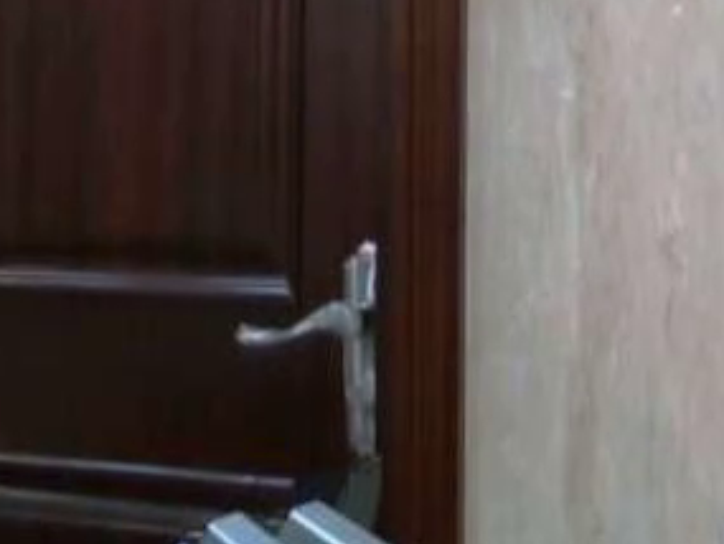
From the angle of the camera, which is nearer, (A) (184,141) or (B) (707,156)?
(B) (707,156)

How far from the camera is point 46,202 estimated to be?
2.920ft

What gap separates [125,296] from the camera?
85.5 centimetres

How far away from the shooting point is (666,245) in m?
0.564

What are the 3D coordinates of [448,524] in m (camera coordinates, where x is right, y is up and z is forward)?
(0.065, -0.139, 0.615)

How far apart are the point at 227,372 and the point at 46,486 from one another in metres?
0.217

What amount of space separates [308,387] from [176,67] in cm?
26.2

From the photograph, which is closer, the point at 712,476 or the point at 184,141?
the point at 712,476

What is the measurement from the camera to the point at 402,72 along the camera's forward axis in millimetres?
620

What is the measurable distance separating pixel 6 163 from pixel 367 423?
427 millimetres

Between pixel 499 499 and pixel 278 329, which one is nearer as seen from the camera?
pixel 499 499

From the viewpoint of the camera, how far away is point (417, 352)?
61.7 centimetres

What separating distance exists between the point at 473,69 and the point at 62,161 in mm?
459

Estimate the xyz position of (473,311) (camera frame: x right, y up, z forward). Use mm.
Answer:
(85, -22, 622)

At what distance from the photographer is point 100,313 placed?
86.8cm

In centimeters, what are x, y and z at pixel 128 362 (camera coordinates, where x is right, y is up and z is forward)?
(-21.7, -6.2, 85.8)

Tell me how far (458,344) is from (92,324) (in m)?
0.418

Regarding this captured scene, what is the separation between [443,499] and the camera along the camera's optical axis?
0.614m

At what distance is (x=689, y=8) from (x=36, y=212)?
0.652 metres

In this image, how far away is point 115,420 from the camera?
0.867 m

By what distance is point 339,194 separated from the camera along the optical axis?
0.766 meters
